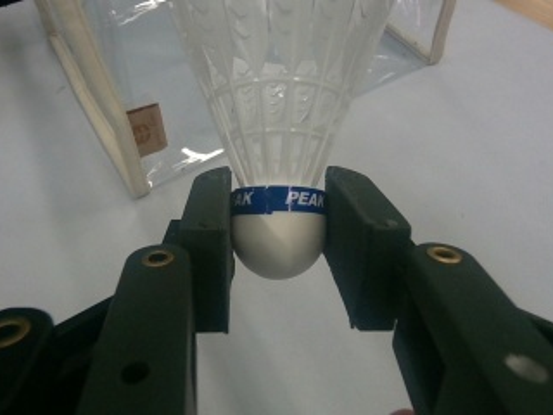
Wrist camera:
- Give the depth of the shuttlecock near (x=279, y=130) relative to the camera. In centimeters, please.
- 9.0 centimeters
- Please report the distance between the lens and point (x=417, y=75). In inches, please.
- 11.4 inches
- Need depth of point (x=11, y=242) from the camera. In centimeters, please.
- 20.7 centimeters
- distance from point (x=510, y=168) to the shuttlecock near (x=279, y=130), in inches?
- 8.2 inches
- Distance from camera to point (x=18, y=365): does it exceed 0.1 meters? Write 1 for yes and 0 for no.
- 0
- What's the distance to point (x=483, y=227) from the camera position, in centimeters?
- 21.8 centimeters
